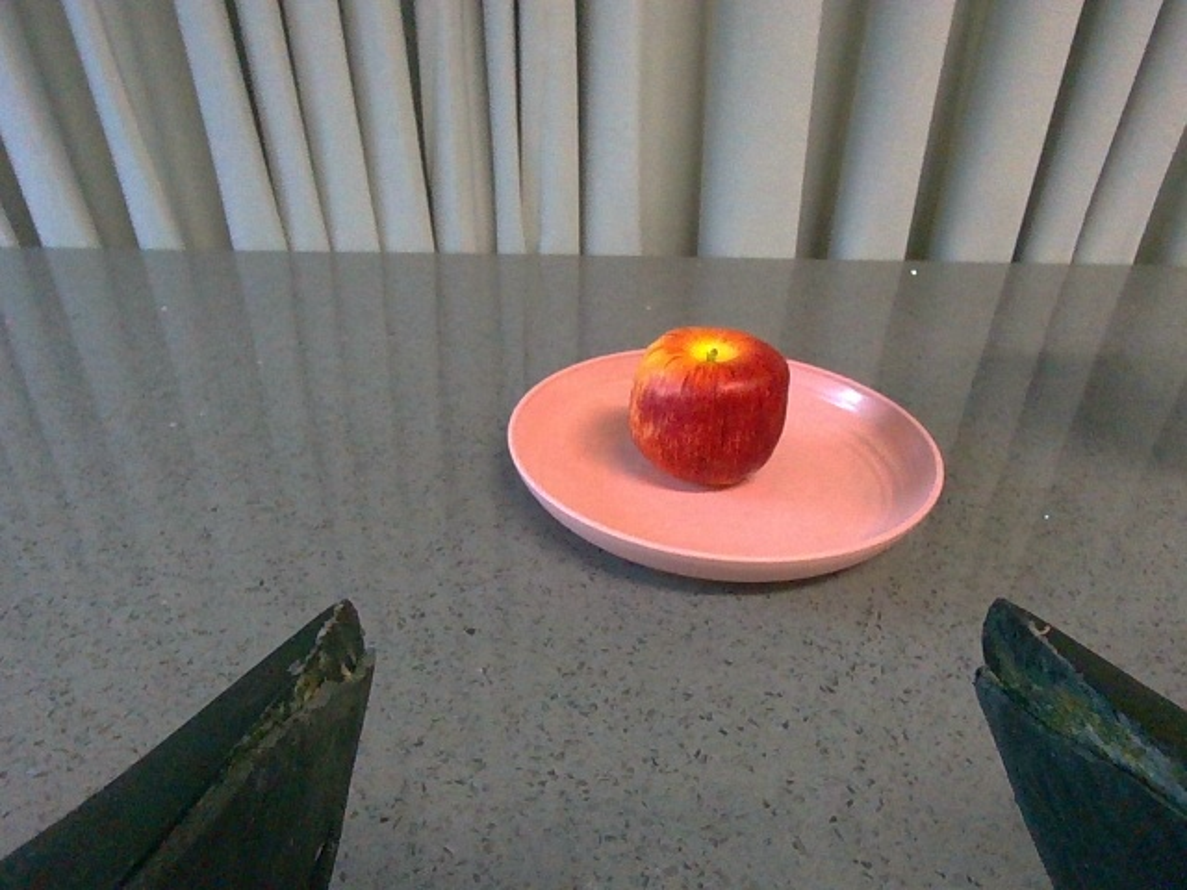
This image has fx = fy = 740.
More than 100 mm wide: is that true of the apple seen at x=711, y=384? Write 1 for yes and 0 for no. 0
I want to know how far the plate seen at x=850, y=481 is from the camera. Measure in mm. 349 mm
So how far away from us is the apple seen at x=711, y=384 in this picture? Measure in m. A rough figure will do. 0.31 m
